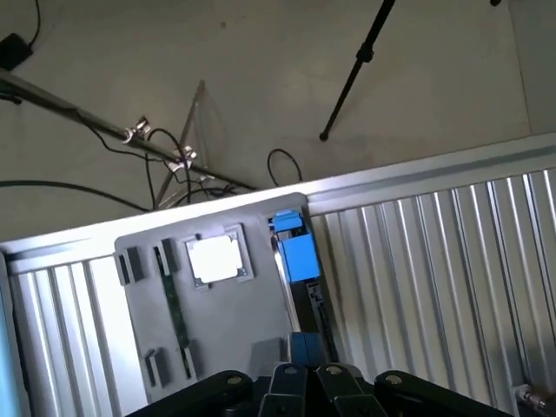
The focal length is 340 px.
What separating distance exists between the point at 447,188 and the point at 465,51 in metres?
1.111

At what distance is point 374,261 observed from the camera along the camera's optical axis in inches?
14.29

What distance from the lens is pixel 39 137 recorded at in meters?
1.201

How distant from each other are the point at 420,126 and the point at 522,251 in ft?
3.050

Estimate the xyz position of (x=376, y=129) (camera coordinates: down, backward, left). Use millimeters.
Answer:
(-289, -1191, -347)

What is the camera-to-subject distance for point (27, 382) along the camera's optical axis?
1.171 feet

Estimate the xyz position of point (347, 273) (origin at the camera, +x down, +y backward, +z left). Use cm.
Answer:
(6.4, -36.3, -7.4)

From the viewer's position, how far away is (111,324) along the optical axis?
364 millimetres

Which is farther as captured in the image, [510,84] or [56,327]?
[510,84]

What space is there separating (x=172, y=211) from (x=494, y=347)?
1.222 feet

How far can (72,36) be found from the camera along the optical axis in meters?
1.209

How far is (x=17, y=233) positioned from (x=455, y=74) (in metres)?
1.651

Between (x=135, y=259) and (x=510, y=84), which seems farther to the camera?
(x=510, y=84)

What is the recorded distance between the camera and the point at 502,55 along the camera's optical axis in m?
1.197

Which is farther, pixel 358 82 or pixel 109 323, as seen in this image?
pixel 358 82

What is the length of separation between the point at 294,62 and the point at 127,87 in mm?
596

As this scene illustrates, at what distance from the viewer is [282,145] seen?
1.189 metres

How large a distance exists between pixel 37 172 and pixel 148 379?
1.164 metres

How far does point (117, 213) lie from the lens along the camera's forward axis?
119.8 centimetres

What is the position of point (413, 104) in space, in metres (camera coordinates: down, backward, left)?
(-0.379, -1.194, -0.480)

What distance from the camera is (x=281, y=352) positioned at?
1.162ft
